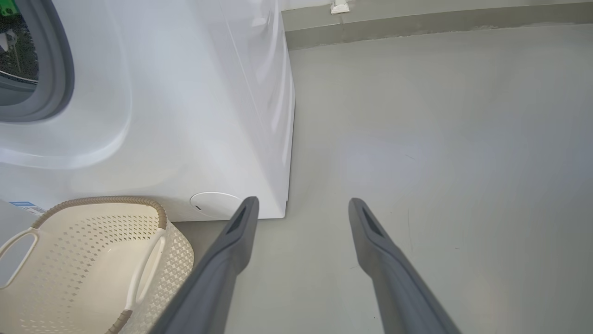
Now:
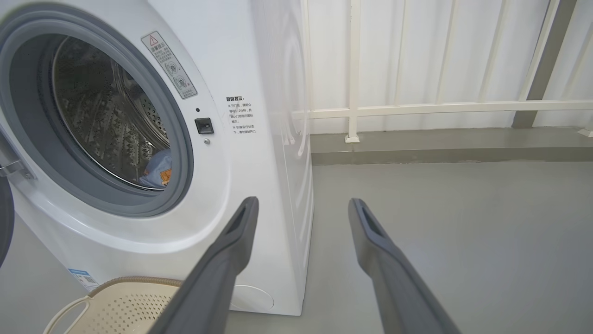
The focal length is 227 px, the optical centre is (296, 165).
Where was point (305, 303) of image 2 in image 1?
[290, 202]
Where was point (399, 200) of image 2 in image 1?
[398, 80]
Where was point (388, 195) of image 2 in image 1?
[385, 76]
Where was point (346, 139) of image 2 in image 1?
[332, 8]
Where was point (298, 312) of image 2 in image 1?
[281, 214]
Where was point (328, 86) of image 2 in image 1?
out of view
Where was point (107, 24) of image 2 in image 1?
out of view
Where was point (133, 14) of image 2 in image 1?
out of view
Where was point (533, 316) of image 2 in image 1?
[549, 195]
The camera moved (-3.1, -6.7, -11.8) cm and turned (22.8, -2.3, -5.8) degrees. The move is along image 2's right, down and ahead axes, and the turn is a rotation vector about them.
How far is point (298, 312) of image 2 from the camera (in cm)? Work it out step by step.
Same point in image 1: (281, 214)
Lens distortion: small
Without the rotation = (281, 214) rotated by (-22.8, 2.3, 5.8) degrees = (277, 322)
Parallax in x = 277 − 298 = -21 px
Pixels from centre = 277 − 296 = -19 px
Depth = (focal length × move right − pixels from centre × move ahead) ÷ parallax = (227 × (-3.1) − (-19) × (-11.8)) ÷ (-21) = (-703.7 − 224.2) ÷ (-21) = -927.9 ÷ (-21) = 44.2 cm
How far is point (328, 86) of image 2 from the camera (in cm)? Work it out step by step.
Same point in image 1: out of view, so can't triangulate
Depth ≈ 96.8 cm
